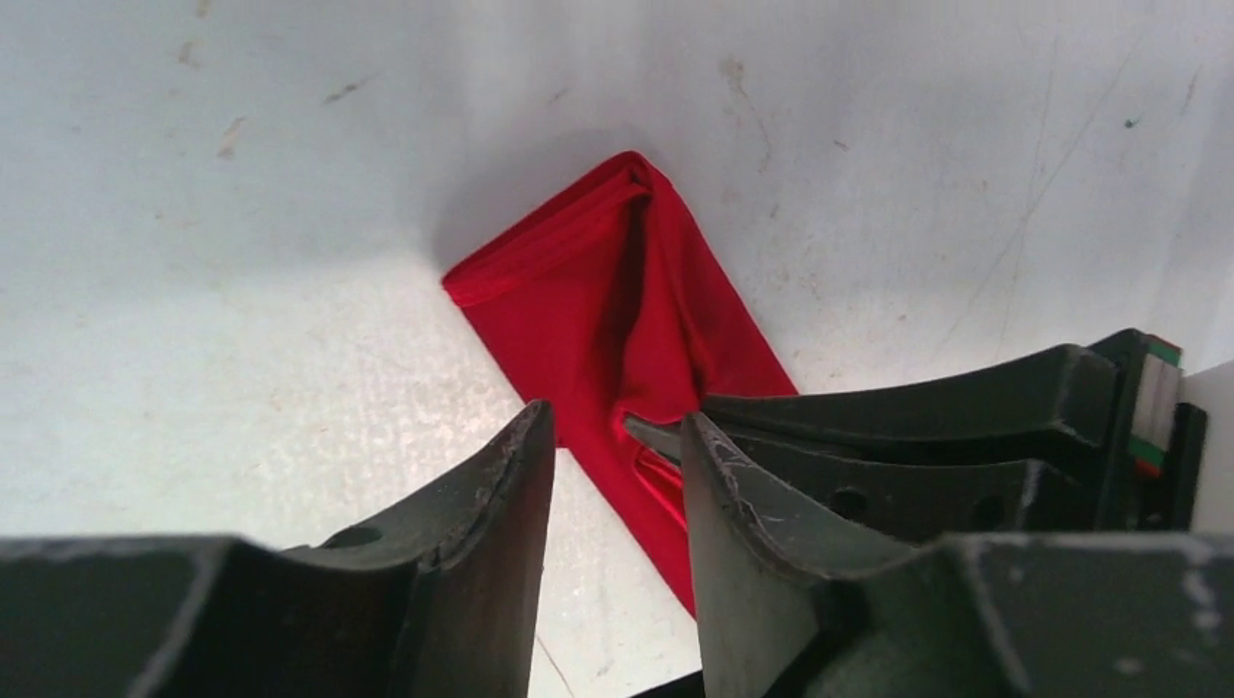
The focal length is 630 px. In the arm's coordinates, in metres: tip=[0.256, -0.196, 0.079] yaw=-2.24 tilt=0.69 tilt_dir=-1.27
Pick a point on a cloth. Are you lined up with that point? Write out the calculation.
Cloth: at (597, 298)
Where the gripper would land, going straight down: (529, 346)
Gap right in the picture: about 0.023 m
Gap up in the picture: about 0.014 m
Picture right, in the arm's axes = (cos(yaw), sin(yaw)) = (cos(-2.24), sin(-2.24)) = (-0.620, -0.784)
Picture up, in the arm's axes = (-sin(yaw), cos(yaw)) = (0.784, -0.620)
Move = gap right * picture right + gap up * picture up = 0.023 * (-0.620, -0.784) + 0.014 * (0.784, -0.620) = (-0.003, -0.027) m
Target = tip + move = (0.256, -0.196) + (-0.003, -0.027) = (0.253, -0.223) m
Distance to move = sqrt((-0.003)^2 + (-0.027)^2) = 0.027 m
Lined up (within 0.02 m)? 0.027 >= 0.02, so no
